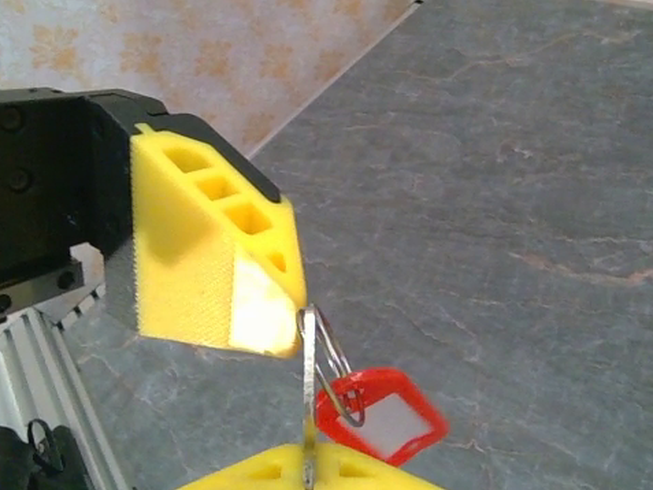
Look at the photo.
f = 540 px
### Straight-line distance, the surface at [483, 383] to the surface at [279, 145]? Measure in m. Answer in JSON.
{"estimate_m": 0.404}

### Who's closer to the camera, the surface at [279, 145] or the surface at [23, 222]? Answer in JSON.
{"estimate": "surface at [23, 222]"}

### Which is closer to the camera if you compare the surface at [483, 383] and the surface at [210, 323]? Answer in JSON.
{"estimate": "surface at [210, 323]"}

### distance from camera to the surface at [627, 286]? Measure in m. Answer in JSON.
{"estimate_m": 0.411}

